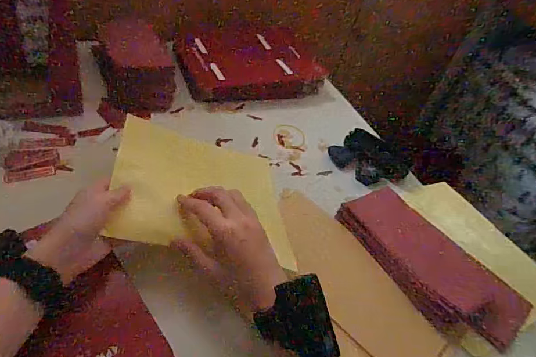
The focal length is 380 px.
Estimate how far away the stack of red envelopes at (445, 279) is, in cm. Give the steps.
Endpoints: (346, 203), (513, 341)
Physical span ~ 27.6 cm
Span in the image = sqrt((513 - 346)**2 + (341 - 203)**2) = 217 px
Depth = focal length * physical span / span in the image = 380 * 27.6 / 217 = 48.3 cm
